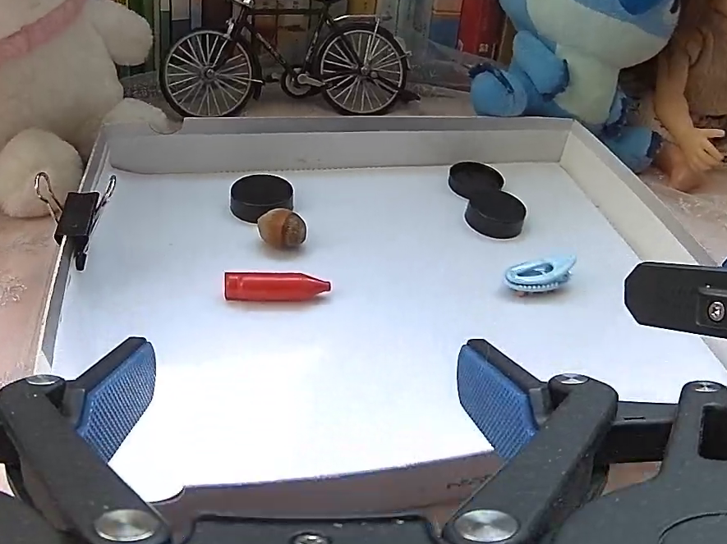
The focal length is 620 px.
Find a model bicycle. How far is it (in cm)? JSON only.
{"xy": [211, 73], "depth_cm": 41.4}
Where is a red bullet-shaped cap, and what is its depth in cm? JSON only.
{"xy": [238, 284], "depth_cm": 26.3}
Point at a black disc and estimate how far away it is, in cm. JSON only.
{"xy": [256, 195], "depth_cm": 31.9}
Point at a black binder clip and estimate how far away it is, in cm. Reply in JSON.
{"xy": [78, 213], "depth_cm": 25.8}
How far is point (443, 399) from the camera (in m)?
0.229
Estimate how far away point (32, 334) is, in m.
0.241
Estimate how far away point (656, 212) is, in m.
0.302
